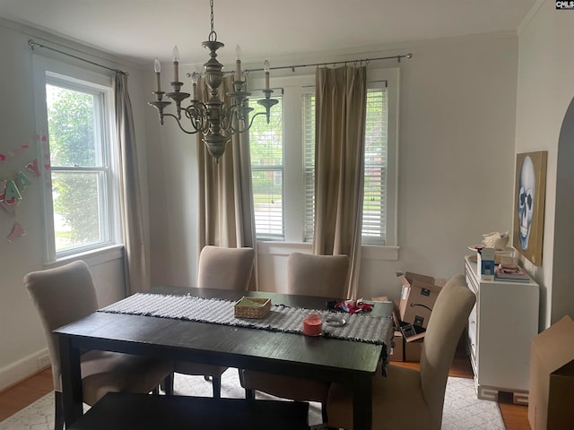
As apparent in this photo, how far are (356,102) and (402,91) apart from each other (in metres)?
0.40

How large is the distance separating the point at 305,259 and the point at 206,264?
2.43ft

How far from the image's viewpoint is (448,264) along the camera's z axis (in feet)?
12.3

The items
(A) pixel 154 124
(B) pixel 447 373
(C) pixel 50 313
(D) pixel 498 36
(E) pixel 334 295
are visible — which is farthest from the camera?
(A) pixel 154 124

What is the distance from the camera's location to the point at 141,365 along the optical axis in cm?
235

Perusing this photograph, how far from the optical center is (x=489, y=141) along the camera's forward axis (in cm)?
356

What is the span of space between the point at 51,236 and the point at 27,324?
0.69 m

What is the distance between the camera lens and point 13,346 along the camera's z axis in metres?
3.13

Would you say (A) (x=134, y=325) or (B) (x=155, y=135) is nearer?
(A) (x=134, y=325)

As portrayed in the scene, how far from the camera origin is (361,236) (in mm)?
3887

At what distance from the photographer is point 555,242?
244 centimetres

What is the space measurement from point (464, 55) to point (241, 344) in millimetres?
3004

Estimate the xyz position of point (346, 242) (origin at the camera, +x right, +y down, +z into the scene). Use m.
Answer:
(0.54, 0.25, 3.85)

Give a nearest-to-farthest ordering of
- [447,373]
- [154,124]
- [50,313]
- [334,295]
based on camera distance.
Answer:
[447,373]
[50,313]
[334,295]
[154,124]

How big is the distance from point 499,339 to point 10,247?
3.43 m

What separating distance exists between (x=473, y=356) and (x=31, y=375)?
3.26 meters

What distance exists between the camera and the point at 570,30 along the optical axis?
7.29 ft

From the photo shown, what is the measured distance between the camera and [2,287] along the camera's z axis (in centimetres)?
305

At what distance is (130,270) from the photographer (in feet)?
13.6

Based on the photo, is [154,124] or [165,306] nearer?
[165,306]

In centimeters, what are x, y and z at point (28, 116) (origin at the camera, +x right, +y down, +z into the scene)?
(-194, -74, 321)

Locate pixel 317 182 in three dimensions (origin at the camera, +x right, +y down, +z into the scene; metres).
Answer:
(0.27, -0.30, 3.86)

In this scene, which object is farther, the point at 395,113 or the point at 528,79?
the point at 395,113
